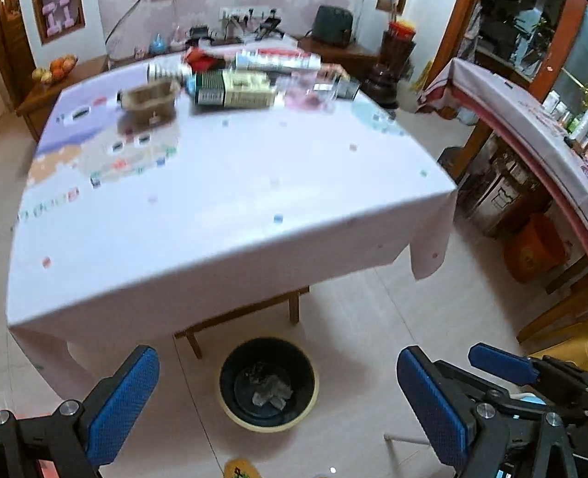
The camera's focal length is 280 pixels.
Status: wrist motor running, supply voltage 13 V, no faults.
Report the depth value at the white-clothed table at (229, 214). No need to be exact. Somewhere near 31 cm.
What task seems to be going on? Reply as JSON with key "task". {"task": "possibly tidying up a cluttered table"}
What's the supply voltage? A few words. 13 V
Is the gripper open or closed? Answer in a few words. It is wide open.
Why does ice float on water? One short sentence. Ice floats because it is less dense than liquid water.
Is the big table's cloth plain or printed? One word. Printed
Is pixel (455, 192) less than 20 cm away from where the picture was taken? nope
